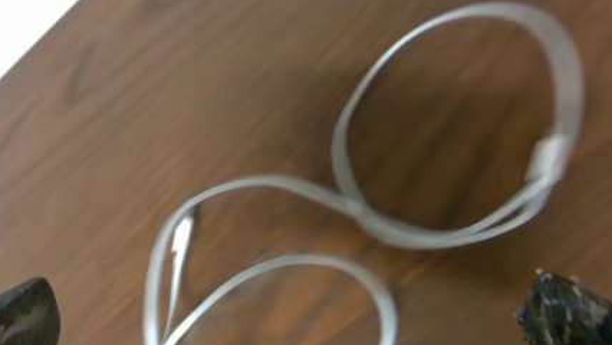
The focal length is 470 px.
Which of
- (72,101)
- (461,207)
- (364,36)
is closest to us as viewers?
(461,207)

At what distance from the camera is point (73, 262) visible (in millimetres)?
299

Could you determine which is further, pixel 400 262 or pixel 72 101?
pixel 72 101

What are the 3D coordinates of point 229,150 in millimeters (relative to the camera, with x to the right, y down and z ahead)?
(-45, -13, 272)

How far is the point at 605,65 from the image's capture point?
0.199 metres

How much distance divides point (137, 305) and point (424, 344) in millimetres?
162

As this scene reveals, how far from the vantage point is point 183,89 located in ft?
1.001

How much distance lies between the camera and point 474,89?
22.0cm

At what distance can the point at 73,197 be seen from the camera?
319 mm

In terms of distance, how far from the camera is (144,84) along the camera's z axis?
324mm

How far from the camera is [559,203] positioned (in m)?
0.190

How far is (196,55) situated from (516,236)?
0.224 m

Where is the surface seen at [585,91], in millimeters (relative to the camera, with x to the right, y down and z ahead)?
(116, -34, 199)

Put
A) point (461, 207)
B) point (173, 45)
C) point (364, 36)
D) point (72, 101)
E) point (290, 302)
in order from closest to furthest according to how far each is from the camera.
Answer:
point (461, 207) → point (290, 302) → point (364, 36) → point (173, 45) → point (72, 101)

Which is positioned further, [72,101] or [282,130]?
[72,101]

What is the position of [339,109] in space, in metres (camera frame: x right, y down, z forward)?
(0.018, -0.033, 0.248)

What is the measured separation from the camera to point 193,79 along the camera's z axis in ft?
0.997

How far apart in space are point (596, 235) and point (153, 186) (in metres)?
0.234

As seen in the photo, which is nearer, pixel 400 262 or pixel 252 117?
pixel 400 262

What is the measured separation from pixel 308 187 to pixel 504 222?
93 mm

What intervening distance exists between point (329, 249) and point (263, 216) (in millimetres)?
42

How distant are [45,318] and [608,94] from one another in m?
0.213

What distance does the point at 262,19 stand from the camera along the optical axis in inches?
11.57
